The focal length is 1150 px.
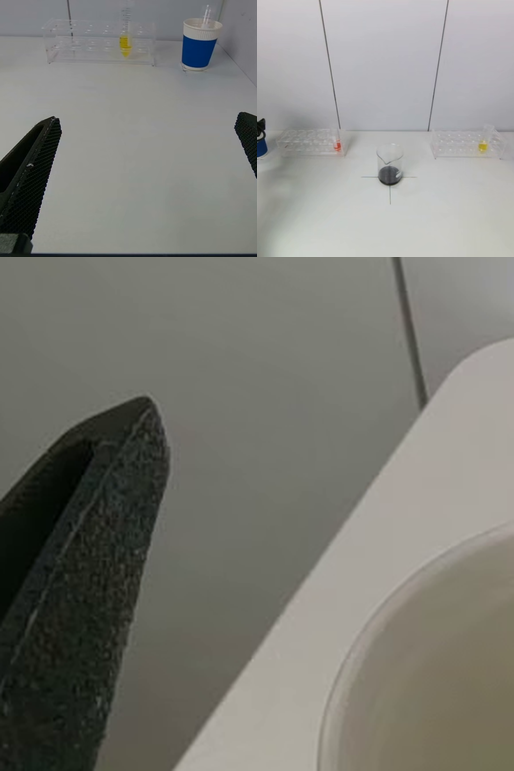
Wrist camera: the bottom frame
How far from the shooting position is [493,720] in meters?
0.187

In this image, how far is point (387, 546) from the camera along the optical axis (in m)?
0.316

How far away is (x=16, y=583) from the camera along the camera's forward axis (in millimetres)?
101

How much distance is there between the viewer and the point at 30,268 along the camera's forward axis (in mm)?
476

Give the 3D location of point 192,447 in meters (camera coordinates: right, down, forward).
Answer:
(-0.025, -0.029, 0.520)

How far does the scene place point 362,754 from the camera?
171 millimetres

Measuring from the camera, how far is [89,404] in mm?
543

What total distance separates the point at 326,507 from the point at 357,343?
10.8cm

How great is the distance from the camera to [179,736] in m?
0.850

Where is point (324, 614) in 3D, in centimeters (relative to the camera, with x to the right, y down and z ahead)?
(2.0, 2.7, 31.7)

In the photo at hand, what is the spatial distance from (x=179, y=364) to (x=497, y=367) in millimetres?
172

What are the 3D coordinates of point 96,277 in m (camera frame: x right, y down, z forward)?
(-0.058, -0.090, 0.455)

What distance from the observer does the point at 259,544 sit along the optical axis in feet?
1.811

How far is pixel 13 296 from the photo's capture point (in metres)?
0.503

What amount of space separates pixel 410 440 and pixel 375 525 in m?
0.028
